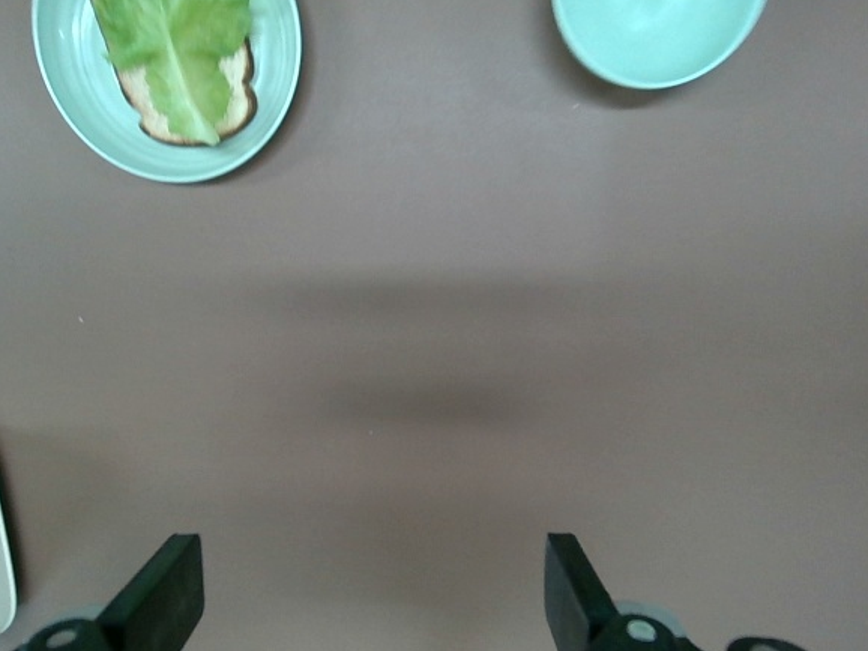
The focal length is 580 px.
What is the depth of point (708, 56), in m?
0.383
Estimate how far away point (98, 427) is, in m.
0.527
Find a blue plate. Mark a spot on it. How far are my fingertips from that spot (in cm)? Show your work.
Where the fingertips would meet: at (375, 547), depth ~ 16.4 cm
Blue plate: at (649, 23), depth ~ 40.9 cm
Ahead = object depth - fingertip depth = 40.9 - 16.4 = 24.5 cm
Right of the fingertips ~ 17.9 cm
Down from the fingertips ~ -27.7 cm
Total distance = sqrt(ahead**2 + right**2 + down**2) = sqrt(24.5**2 + 17.9**2 + (-27.7)**2) = 41.1 cm
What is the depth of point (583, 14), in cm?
40.2
